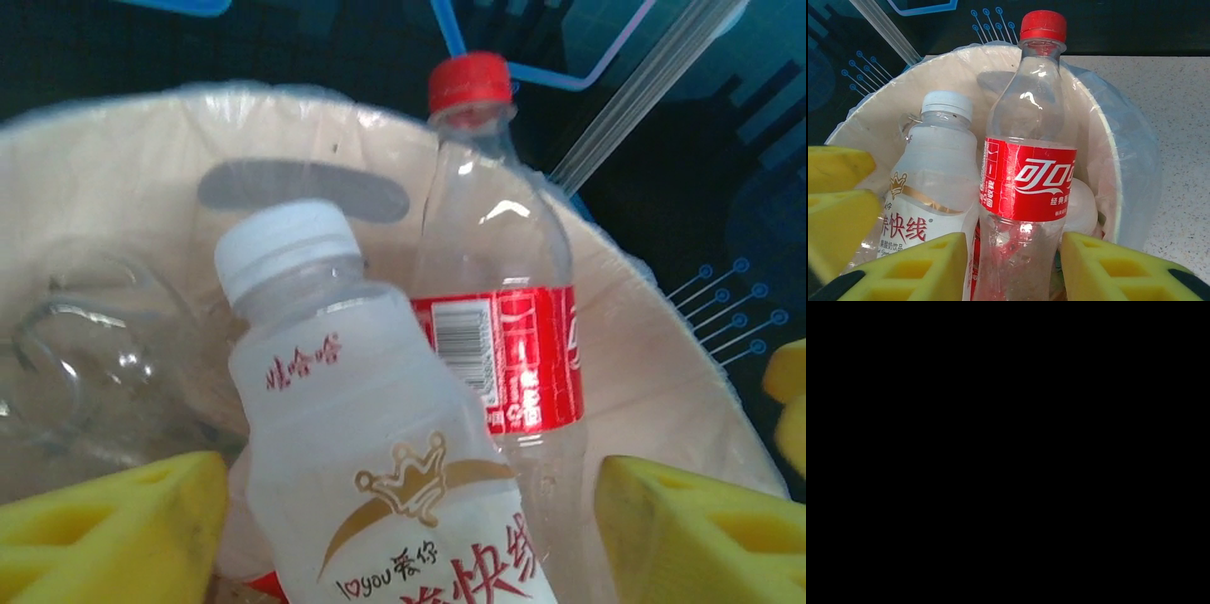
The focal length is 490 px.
am I lined up on the bin at (x=654, y=365) to within 5cm
No.
What's the range from the camera to the bin at (x=654, y=365)? A rough figure will do. Reply in plain English.
Looks like 20cm.
